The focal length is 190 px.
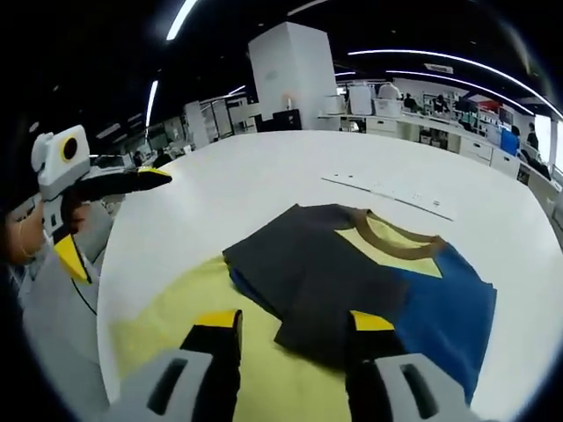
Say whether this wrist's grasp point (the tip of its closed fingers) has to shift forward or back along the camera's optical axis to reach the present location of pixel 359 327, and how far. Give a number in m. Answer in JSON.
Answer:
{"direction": "back", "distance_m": 0.048}

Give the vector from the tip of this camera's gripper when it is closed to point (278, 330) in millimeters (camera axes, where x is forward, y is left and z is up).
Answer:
(24, 23, -40)

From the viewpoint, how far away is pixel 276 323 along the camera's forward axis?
16.0 cm

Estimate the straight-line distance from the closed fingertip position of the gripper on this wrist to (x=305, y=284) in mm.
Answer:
63

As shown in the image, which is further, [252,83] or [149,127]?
[149,127]

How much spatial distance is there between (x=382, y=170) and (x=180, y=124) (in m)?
6.080

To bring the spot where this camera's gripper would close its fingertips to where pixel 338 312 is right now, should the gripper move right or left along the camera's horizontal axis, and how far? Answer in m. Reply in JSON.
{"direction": "right", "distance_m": 0.033}

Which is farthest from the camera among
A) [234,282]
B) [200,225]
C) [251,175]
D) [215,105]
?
[215,105]

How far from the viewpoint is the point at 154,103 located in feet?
11.081

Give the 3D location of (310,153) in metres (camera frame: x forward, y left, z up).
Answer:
(0.608, -0.067, 0.253)

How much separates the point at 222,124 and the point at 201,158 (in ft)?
17.945

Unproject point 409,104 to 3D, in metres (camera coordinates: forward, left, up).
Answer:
(3.439, -3.205, 3.306)

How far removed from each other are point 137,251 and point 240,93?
20.090 ft

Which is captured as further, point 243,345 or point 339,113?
point 339,113

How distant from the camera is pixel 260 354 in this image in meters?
0.135

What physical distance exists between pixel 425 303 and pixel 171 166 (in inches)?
55.85

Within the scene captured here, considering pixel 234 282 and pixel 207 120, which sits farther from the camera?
pixel 207 120

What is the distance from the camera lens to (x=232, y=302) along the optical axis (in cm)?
18.5

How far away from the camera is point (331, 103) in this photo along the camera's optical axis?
2.028 meters

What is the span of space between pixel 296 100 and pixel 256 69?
109.5 cm

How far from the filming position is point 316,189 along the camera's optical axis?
14.76 inches

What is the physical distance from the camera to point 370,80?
4.103 meters

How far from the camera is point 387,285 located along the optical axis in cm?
16.9

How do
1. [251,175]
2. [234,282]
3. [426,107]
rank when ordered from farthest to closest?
[426,107]
[251,175]
[234,282]

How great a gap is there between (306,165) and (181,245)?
0.382 m

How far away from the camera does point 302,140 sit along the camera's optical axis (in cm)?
82.6

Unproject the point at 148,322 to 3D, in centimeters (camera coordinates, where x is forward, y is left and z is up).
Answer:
(16.3, 18.4, -12.4)
